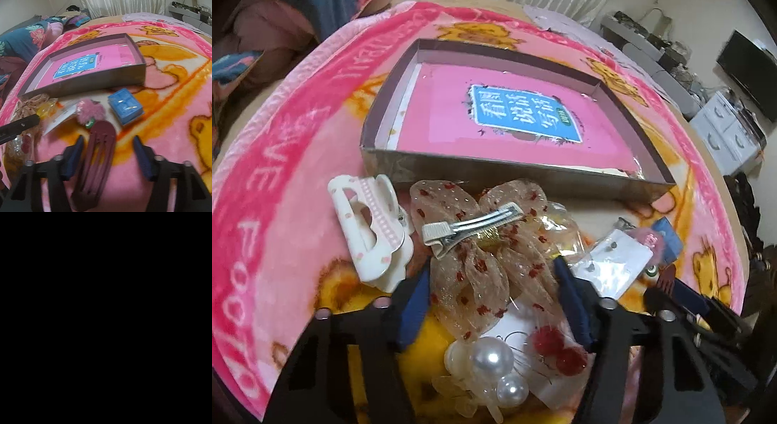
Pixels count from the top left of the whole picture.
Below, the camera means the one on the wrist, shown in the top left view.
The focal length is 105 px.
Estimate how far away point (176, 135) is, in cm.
10.9
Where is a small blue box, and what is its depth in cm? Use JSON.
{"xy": [125, 106], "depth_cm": 12.2}
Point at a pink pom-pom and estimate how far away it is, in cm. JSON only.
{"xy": [89, 110], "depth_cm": 12.4}
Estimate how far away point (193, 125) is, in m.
0.109
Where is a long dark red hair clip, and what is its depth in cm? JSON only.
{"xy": [97, 161], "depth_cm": 10.3}
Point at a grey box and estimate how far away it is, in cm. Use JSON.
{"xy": [92, 81], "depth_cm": 16.6}
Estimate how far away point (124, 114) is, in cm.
11.8
